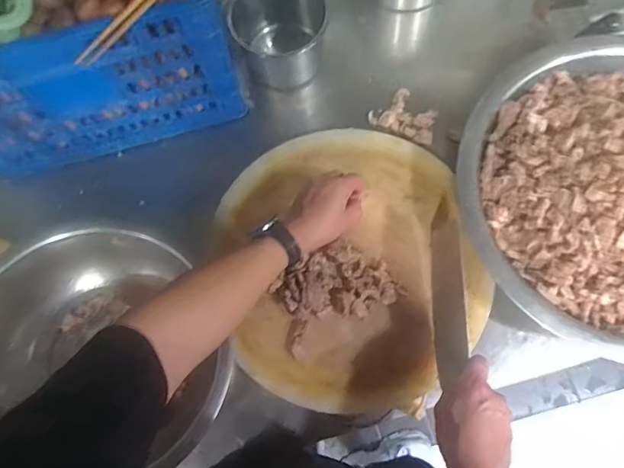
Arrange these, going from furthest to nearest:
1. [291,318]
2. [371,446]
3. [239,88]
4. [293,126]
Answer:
1. [371,446]
2. [293,126]
3. [239,88]
4. [291,318]

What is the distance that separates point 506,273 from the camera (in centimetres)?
58.1

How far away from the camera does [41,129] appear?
0.666m

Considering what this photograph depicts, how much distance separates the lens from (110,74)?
596 mm

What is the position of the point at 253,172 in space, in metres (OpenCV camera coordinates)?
(-0.087, -0.092, 0.690)

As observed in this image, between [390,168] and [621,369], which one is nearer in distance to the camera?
[390,168]

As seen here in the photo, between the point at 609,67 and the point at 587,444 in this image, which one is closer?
the point at 609,67

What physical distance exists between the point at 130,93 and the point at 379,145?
0.372m

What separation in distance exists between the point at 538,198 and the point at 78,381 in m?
0.548

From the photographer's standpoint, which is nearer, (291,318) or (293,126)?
(291,318)

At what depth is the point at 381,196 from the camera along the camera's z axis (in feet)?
2.307

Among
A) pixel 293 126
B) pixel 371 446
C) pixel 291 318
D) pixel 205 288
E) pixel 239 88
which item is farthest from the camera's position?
pixel 371 446

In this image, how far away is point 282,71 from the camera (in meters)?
0.769

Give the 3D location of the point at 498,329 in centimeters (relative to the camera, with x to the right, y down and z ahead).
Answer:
(26.9, 13.8, 66.6)

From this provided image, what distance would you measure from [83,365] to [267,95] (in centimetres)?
55.1

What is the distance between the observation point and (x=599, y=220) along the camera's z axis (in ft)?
1.833

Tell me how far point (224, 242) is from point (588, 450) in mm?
1211

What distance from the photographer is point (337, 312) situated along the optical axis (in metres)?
0.641

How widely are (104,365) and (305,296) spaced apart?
282 millimetres

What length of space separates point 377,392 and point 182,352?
0.956 ft

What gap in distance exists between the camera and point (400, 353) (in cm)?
63.3

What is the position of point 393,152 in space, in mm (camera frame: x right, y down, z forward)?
(122, -124, 695)

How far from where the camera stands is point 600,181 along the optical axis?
552mm
